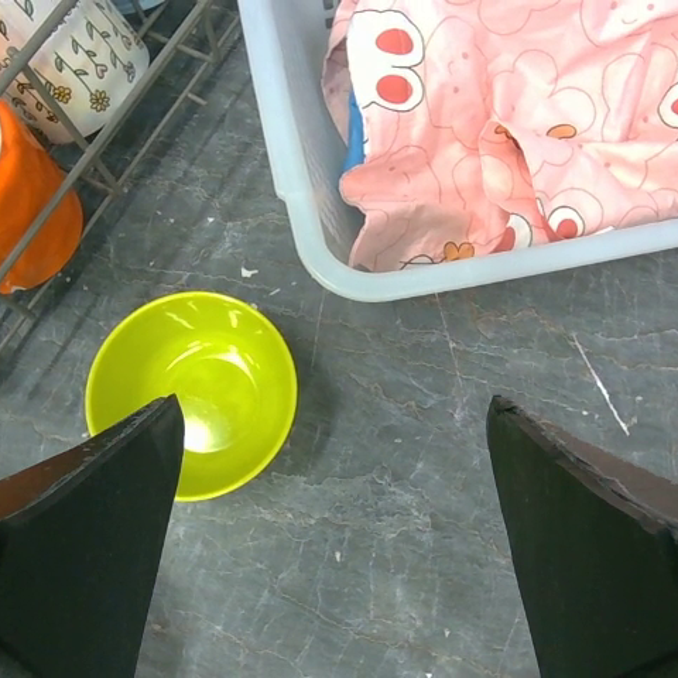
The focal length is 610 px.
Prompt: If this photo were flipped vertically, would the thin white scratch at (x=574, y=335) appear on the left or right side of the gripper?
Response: right

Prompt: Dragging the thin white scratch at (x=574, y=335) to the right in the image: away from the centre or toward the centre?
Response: away from the centre

